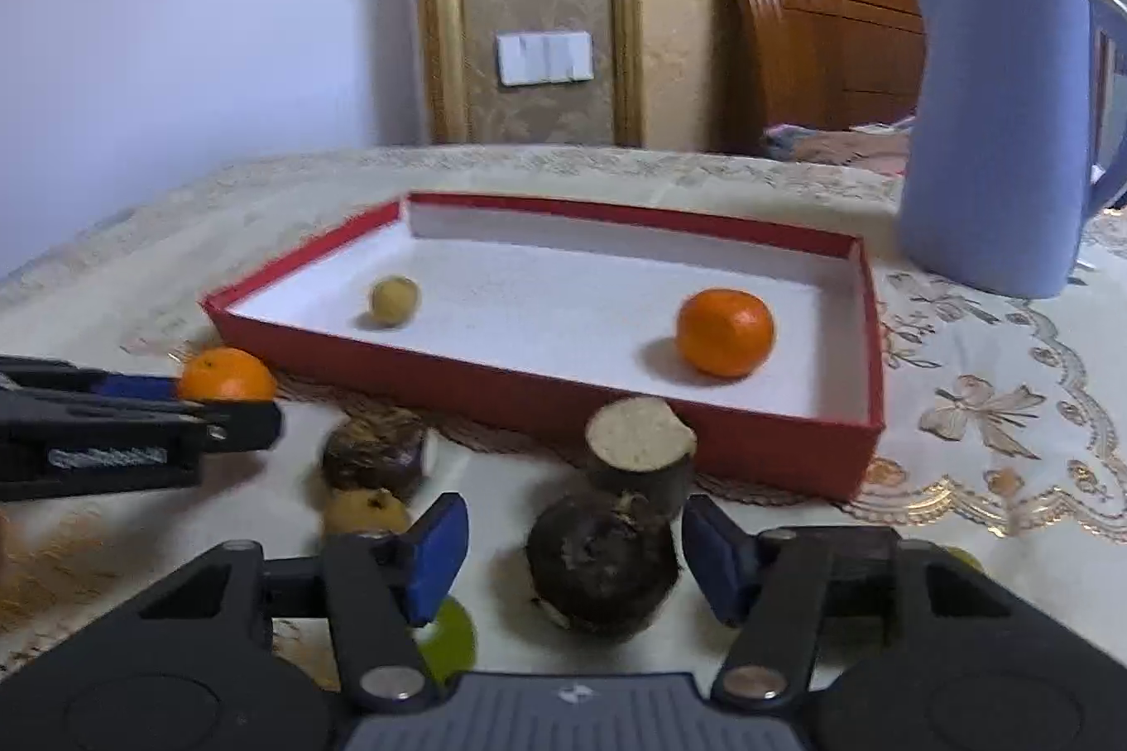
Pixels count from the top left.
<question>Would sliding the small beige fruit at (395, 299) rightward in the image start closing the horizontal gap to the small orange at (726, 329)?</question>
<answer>Yes.</answer>
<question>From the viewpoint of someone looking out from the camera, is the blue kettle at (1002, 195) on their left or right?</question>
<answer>Right.</answer>
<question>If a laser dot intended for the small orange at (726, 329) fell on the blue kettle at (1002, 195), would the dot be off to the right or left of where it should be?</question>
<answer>Right.</answer>
